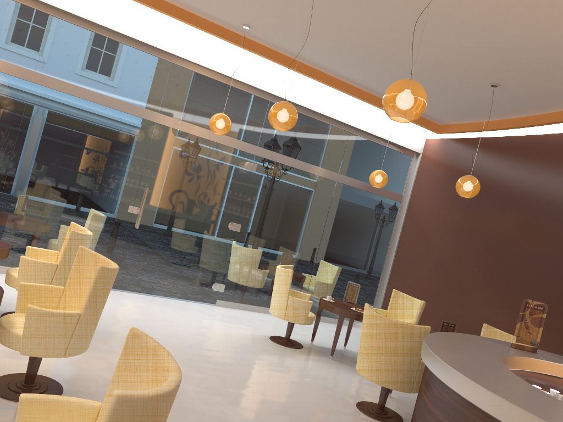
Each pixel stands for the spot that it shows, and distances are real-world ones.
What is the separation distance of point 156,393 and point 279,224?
6.60 m

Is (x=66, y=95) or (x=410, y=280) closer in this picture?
(x=66, y=95)

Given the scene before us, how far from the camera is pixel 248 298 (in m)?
8.06

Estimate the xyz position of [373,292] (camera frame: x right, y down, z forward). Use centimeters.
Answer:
(175, 154, 927)

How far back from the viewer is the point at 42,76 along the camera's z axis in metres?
6.30

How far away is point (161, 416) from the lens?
165 centimetres

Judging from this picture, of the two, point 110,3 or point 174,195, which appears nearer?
point 110,3

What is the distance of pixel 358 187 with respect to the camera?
882 centimetres

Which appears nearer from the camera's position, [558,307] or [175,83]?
[558,307]

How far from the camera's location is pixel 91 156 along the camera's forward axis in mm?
6690

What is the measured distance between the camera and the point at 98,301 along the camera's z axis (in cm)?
339

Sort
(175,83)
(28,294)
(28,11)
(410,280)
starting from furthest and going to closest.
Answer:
(410,280) > (175,83) > (28,11) > (28,294)

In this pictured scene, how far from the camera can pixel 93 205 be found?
22.2ft

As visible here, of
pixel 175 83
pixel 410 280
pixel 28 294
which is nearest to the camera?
pixel 28 294

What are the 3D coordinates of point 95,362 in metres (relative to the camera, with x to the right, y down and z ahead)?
(-1.63, 1.33, 4.27)

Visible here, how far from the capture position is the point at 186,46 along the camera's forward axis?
7.03m

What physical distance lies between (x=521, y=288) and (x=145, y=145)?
5688mm

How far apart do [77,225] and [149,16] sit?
324 cm

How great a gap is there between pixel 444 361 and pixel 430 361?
0.17 metres

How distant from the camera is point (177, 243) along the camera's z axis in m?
7.39

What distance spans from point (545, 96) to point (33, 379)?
252 inches

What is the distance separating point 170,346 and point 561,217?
17.3 ft

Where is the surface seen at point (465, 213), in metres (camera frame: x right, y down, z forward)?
(3.06, 0.04, 8.09)
